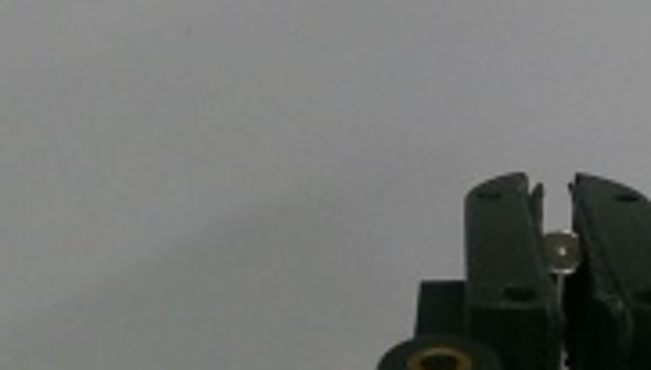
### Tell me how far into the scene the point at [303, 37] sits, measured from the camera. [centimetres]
18.9 cm

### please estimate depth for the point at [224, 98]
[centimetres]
18.4 cm

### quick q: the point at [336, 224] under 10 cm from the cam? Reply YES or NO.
NO

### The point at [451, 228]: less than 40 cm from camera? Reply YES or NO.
YES

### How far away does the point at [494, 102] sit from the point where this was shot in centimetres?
17.4 cm

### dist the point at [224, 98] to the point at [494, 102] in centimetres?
6.1 cm

